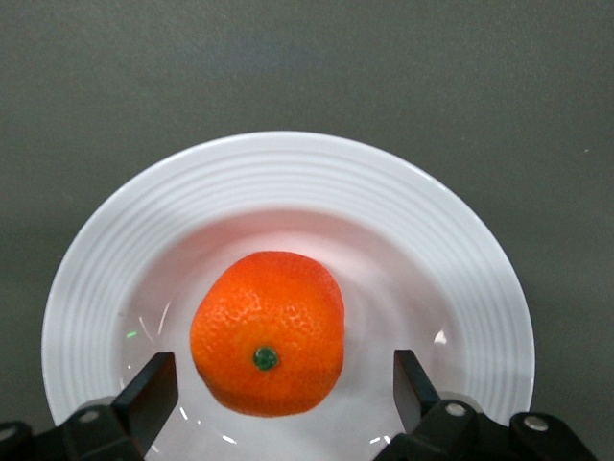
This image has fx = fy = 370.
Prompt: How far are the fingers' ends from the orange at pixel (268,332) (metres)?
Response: Approx. 0.048 meters.

